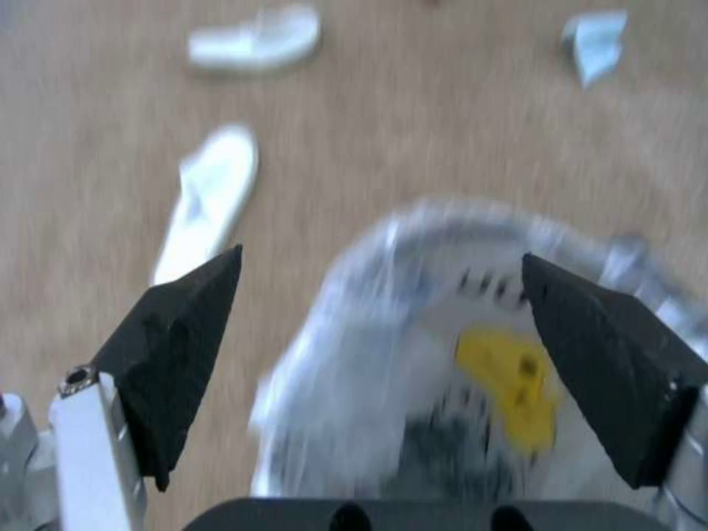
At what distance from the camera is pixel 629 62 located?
65.7 cm

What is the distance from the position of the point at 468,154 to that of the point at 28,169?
29.67 inches

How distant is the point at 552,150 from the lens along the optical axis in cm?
58.5

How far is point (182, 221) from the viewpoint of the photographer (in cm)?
53.9

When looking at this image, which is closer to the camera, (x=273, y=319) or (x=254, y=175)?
(x=273, y=319)

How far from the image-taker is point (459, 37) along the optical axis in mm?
706

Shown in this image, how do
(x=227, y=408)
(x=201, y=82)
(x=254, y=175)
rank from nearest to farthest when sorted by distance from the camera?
(x=227, y=408), (x=254, y=175), (x=201, y=82)

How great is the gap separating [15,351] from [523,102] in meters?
0.834

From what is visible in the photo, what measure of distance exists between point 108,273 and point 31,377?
13.4 cm

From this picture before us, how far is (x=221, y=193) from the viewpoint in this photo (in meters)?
0.553

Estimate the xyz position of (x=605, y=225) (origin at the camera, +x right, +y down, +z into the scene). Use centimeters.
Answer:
(37.3, -4.8, 52.6)

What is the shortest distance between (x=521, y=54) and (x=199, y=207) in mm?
617

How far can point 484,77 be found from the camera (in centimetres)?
65.8

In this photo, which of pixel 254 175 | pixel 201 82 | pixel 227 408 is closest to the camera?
pixel 227 408

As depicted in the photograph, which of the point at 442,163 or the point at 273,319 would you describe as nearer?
the point at 273,319

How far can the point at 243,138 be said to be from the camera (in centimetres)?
60.0

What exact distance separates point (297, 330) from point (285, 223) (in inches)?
5.33

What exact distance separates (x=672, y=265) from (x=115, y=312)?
30.89 inches

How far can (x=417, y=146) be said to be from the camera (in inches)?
23.66

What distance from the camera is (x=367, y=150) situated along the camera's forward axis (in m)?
0.601

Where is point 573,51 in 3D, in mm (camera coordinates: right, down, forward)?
(418, -308, 675)

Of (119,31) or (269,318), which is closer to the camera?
(269,318)

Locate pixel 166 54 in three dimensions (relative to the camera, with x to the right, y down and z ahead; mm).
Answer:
(-379, -326, 722)
